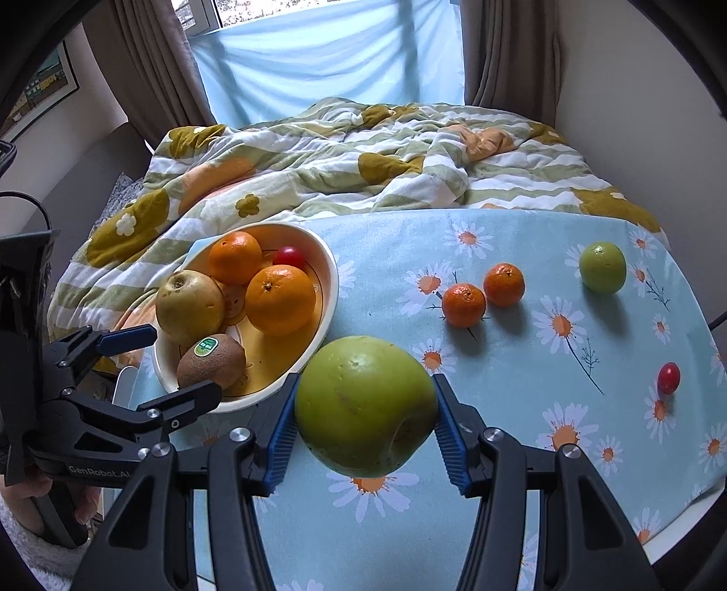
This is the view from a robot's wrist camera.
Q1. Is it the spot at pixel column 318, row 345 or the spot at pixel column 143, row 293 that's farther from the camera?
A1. the spot at pixel column 143, row 293

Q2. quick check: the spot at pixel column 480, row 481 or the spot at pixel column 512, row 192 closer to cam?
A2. the spot at pixel column 480, row 481

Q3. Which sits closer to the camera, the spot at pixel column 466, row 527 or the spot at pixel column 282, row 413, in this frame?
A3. the spot at pixel column 282, row 413

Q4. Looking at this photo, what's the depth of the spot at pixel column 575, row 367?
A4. 0.187m

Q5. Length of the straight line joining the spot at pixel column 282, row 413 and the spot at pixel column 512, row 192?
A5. 0.698m

